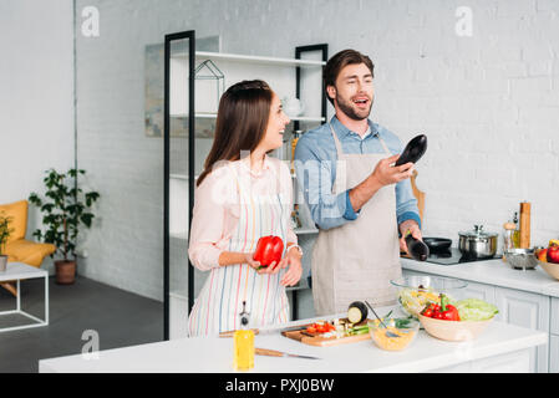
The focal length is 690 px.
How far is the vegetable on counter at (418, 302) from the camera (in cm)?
234.0
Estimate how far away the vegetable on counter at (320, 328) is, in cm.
224.4
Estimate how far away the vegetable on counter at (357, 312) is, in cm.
230.7
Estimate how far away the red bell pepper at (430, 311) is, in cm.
223.0
